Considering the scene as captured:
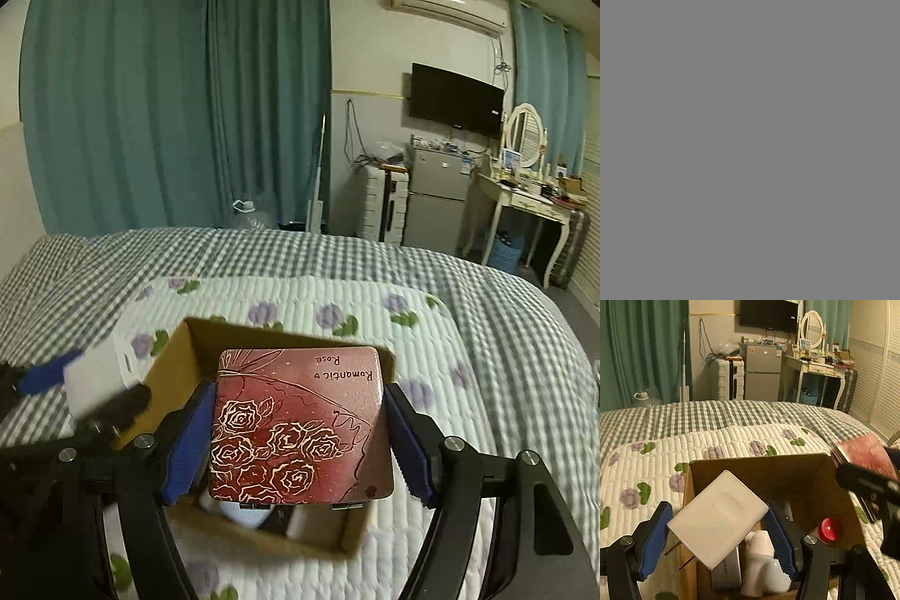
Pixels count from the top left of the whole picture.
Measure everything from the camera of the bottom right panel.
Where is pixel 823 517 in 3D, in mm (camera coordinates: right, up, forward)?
(126, -108, 272)

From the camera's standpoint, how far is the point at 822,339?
2.00 metres

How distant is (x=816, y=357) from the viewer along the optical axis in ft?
6.27

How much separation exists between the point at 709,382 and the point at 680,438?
182.6 cm

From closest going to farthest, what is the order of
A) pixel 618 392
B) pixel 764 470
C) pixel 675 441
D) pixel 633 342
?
1. pixel 764 470
2. pixel 675 441
3. pixel 633 342
4. pixel 618 392

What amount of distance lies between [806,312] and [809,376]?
87.8 centimetres

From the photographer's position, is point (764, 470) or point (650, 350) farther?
point (650, 350)

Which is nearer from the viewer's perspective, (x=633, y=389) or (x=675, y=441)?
(x=675, y=441)

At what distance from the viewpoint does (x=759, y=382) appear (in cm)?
185.4

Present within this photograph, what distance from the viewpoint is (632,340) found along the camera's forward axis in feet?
4.77

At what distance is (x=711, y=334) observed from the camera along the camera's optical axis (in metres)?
1.72

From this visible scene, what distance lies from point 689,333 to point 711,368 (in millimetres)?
509

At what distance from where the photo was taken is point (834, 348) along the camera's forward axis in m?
2.12

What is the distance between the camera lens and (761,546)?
0.23m

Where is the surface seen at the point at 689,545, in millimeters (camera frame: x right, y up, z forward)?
(-30, -51, 82)

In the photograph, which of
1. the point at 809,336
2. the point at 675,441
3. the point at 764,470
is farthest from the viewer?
the point at 809,336

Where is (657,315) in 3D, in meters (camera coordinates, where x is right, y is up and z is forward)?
(-0.915, 1.509, 1.397)

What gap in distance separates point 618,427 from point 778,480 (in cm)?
43.1

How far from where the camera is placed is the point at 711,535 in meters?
0.09

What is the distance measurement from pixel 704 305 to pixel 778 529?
222.0 centimetres

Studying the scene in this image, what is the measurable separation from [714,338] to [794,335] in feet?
3.29

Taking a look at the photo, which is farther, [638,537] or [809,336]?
[809,336]

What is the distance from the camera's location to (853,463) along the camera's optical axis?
115mm
